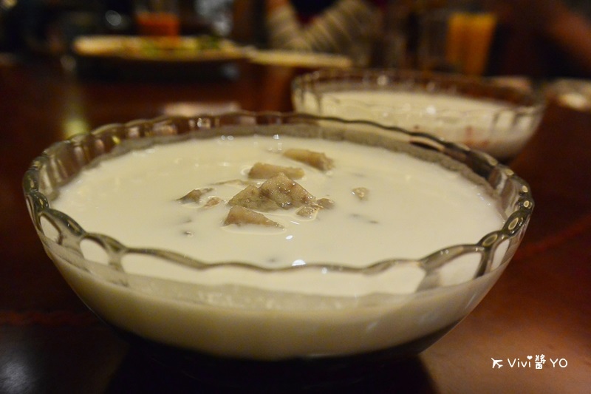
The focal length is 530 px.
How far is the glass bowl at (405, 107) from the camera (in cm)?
30.7
